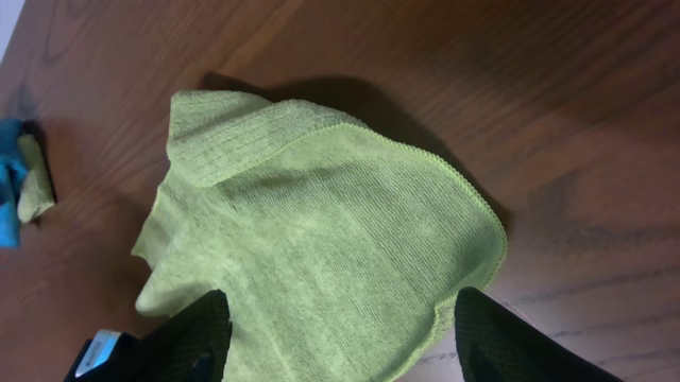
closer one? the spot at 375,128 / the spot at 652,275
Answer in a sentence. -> That would be the spot at 652,275.
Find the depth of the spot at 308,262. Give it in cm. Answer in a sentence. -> I'd say 25.5 centimeters.
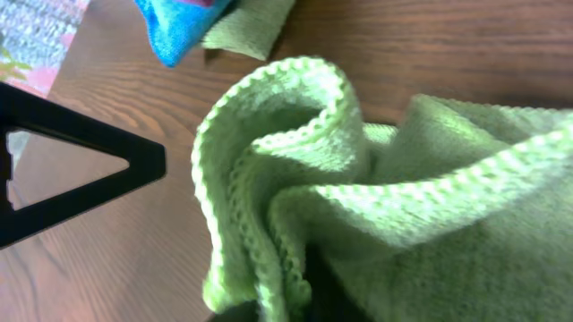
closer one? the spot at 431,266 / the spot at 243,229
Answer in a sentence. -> That would be the spot at 243,229.
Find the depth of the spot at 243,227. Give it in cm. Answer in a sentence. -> I'd say 7.2 centimeters.
